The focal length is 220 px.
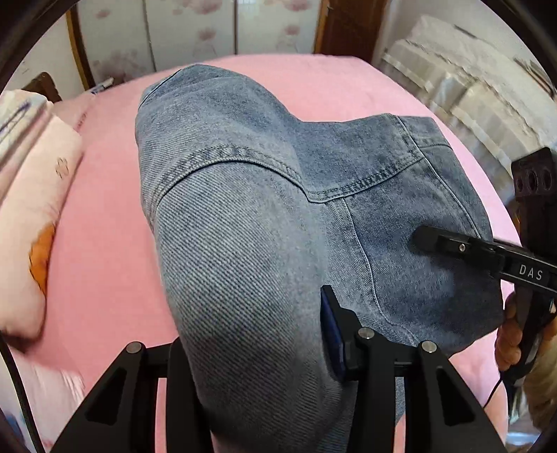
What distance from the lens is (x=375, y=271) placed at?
157 mm

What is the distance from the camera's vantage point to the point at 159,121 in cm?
9.4

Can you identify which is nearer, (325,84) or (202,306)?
(202,306)

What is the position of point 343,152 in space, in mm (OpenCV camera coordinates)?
(63, -73, 199)

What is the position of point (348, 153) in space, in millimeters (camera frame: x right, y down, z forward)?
(68, -72, 197)

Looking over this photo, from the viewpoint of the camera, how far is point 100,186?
1.338ft

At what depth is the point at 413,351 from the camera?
0.060 meters

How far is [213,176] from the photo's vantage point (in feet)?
0.239

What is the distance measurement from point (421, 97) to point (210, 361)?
1.657m

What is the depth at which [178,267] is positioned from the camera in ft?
0.205

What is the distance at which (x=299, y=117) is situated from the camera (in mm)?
555

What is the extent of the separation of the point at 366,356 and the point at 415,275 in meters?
0.122

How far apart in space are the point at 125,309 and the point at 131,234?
143 mm

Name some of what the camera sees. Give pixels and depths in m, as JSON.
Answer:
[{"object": "bed", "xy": [102, 245], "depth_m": 0.327}, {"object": "denim jacket", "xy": [251, 217], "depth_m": 0.072}]

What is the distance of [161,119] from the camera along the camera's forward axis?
0.094 m

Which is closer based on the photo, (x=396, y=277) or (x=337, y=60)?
(x=396, y=277)

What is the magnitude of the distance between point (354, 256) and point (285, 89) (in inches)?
27.93

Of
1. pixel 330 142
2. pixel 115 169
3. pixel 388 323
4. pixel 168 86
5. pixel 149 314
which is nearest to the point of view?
pixel 168 86
